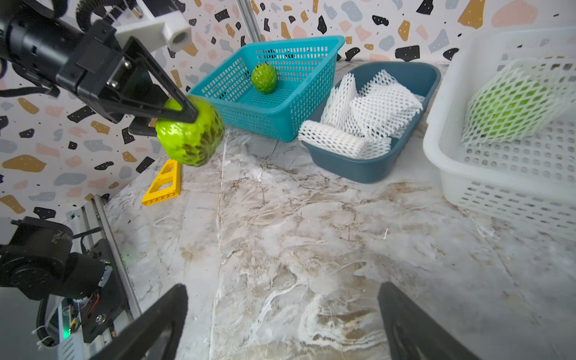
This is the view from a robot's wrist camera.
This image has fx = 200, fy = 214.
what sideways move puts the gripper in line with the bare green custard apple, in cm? 10.0 to the left
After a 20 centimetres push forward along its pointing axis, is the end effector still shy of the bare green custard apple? No.
